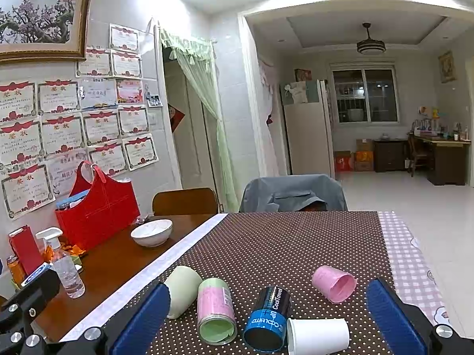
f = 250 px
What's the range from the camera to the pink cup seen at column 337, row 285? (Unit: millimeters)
445 millimeters.

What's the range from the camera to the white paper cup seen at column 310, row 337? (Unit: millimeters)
315 millimeters.

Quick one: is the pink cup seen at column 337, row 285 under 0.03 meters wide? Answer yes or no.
no

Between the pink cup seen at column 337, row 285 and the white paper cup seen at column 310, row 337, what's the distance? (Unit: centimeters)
They're about 15.4 centimeters apart.

